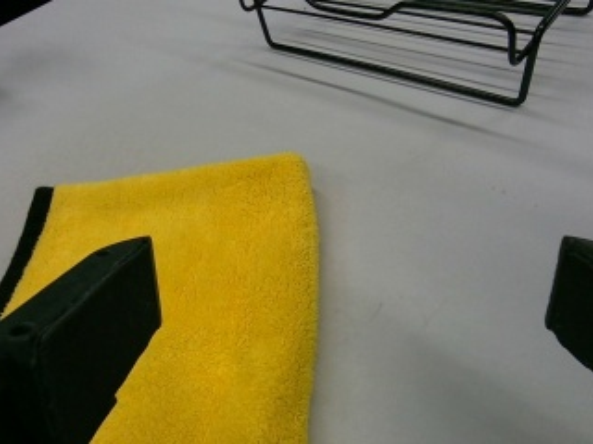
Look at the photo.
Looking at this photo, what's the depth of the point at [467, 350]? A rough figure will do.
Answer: 140 millimetres
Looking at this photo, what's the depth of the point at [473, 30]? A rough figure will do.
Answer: 273 millimetres
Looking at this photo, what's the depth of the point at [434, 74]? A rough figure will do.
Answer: 251 millimetres
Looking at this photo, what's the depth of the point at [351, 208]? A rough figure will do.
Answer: 196 millimetres
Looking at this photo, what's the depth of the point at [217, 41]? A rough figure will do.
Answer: 354 millimetres
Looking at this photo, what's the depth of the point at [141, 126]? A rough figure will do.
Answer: 291 millimetres
